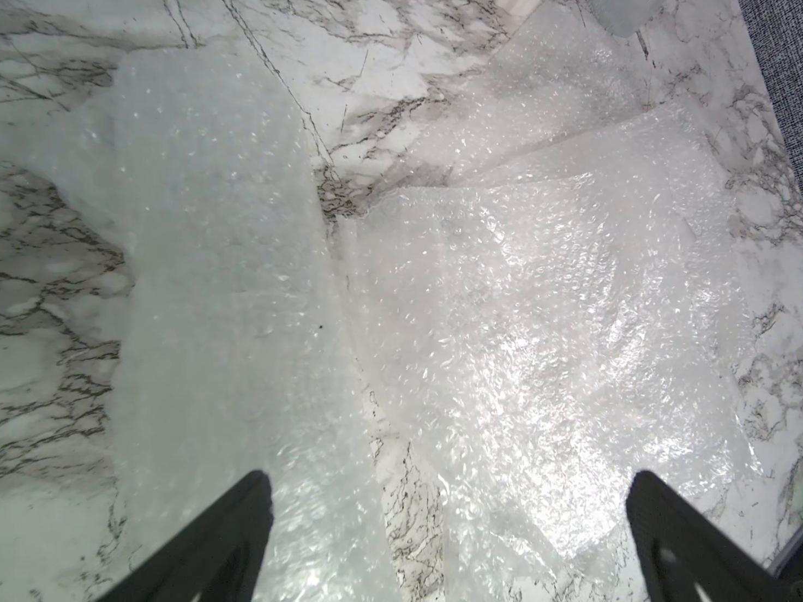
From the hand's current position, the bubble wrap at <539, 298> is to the right.
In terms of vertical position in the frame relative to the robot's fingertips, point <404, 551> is further down.
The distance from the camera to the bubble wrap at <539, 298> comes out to 297 mm.
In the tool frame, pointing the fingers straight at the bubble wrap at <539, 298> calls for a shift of 77 mm right and 58 mm down.
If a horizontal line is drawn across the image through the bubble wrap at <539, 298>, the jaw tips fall below it.
